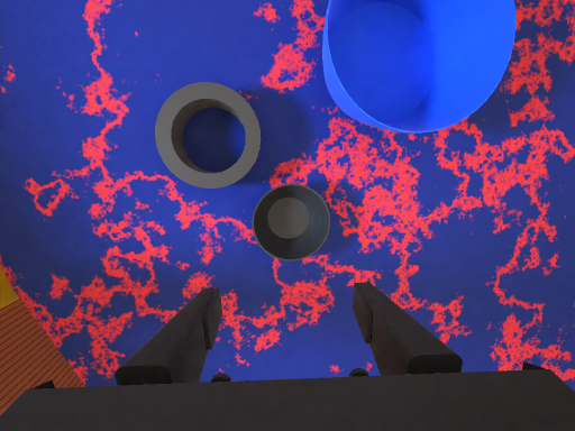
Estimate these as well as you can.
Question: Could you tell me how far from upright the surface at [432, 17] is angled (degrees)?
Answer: 14

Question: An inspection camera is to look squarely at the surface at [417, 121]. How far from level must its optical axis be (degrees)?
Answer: 13

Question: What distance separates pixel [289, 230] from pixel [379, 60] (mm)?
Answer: 233

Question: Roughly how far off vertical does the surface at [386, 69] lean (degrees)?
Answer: 90

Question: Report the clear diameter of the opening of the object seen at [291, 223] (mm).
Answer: 87

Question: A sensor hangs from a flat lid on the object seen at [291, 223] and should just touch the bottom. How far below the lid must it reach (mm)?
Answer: 34

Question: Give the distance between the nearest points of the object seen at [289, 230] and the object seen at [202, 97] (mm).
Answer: 30

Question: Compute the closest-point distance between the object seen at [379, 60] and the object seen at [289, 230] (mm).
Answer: 89

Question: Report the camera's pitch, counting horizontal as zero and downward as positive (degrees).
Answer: 79

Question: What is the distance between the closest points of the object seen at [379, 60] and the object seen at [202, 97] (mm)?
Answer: 82

